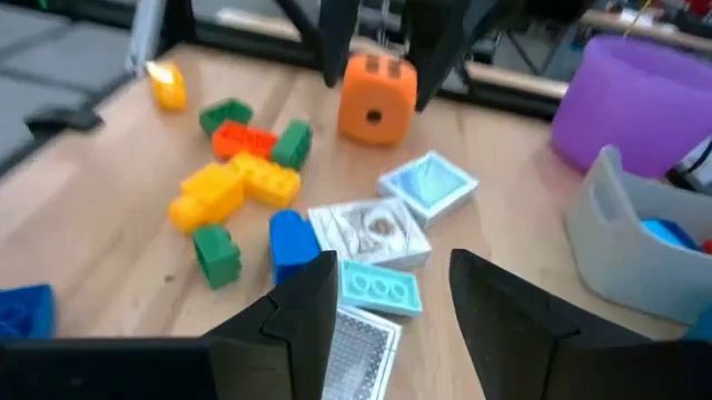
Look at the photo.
Suppose the picture is mirrored top-to-bottom. Is the green brick located at (216, 249) then to the left or right of the smaller blue brick located at (376, 288)?
=> left
Rotate the picture 270 degrees clockwise. Does the green brick located at (216, 249) end up below or above the smaller blue brick located at (376, 288)?
=> below
